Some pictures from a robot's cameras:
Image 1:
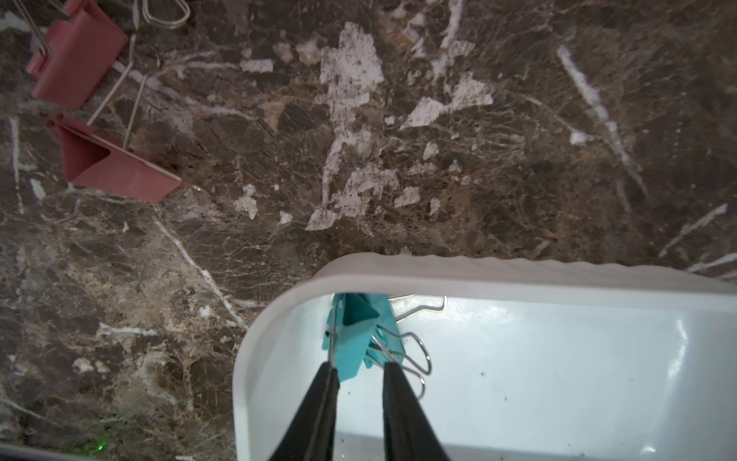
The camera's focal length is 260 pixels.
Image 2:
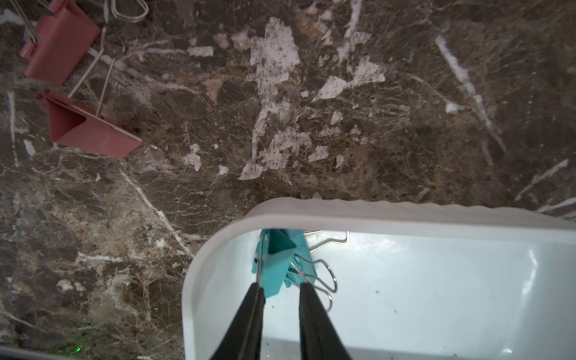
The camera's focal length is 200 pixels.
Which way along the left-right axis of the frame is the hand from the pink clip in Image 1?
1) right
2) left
1)
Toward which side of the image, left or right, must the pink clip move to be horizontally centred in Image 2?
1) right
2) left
1)
